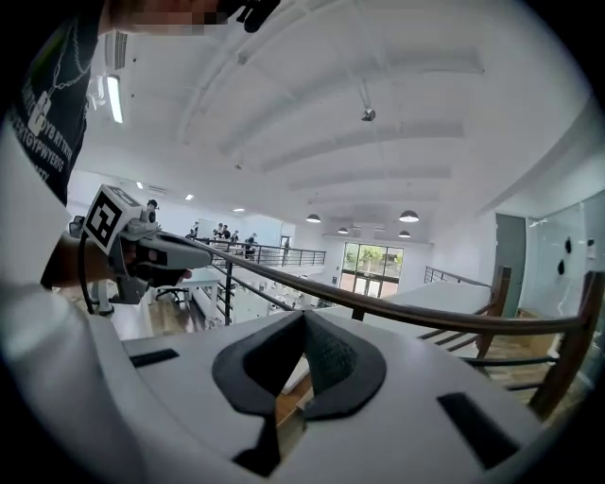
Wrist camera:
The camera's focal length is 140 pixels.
> What distance separates the surface at (274,111) from the camera, in cm?
about 228 centimeters
> What distance separates the surface at (263,164) from the camera, in cm?
about 469 centimeters
> What distance separates the surface at (349,175) from the camera, in cm?
about 456 centimeters
> What distance separates the surface at (235,301) from the camera, in cm?
about 103 centimeters
